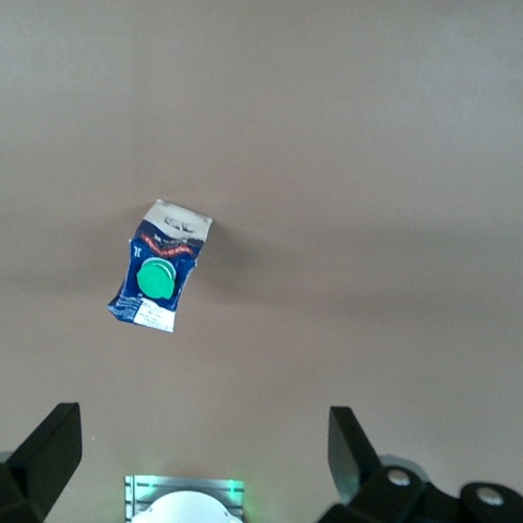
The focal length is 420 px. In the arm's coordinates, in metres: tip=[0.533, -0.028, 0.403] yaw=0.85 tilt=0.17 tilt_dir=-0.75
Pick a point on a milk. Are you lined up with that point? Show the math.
Milk: pixel (156, 281)
Where the gripper would land: (226, 221)
Error right in the picture ~ -0.059 m
Error up in the picture ~ -0.016 m
Picture right, in the arm's axes = (cos(yaw), sin(yaw)) = (cos(0.85), sin(0.85)) = (0.660, 0.751)
Picture up, in the arm's axes = (-sin(yaw), cos(yaw)) = (-0.751, 0.660)
Move = error right * picture right + error up * picture up = -0.059 * (0.660, 0.751) + (-0.016) * (-0.751, 0.660) = (-0.027, -0.055) m
Target = tip + move = (0.533, -0.028) + (-0.027, -0.055) = (0.506, -0.083) m
Distance to move = sqrt((-0.027)**2 + (-0.055)**2) = 0.061 m
Lined up (within 0.02 m)? 0.061 >= 0.02, so no
